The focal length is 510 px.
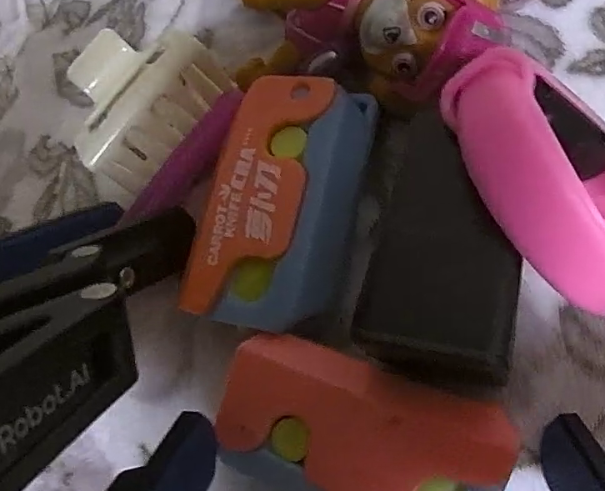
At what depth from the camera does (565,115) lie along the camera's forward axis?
3.89 inches

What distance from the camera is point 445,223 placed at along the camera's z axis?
0.302 ft

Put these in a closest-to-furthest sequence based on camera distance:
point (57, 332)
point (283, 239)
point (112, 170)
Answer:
point (57, 332)
point (283, 239)
point (112, 170)

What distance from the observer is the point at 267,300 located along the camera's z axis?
0.401ft

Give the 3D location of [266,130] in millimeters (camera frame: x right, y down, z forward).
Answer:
(-10, -31, 135)

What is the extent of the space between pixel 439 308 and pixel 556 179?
0.030m

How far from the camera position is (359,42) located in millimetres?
131

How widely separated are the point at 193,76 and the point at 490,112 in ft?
0.315

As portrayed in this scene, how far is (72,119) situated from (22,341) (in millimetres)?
156

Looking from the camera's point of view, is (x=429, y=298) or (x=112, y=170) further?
(x=112, y=170)

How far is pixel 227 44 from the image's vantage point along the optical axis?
178 mm

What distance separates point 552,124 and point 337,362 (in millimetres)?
72

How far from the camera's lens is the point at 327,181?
0.127m

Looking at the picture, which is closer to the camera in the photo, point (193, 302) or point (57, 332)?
point (57, 332)

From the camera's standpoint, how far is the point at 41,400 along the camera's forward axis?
6.7cm

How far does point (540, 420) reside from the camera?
108mm

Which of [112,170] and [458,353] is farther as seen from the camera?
[112,170]

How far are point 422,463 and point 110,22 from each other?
222 mm

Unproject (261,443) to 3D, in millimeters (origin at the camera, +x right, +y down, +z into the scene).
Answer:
(-11, 46, 115)

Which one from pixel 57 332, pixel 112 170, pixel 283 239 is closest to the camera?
pixel 57 332

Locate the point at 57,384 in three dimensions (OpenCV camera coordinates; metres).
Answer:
(-0.038, 0.021, 0.071)

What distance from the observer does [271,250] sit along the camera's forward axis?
0.124 metres

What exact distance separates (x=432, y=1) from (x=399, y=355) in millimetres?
86
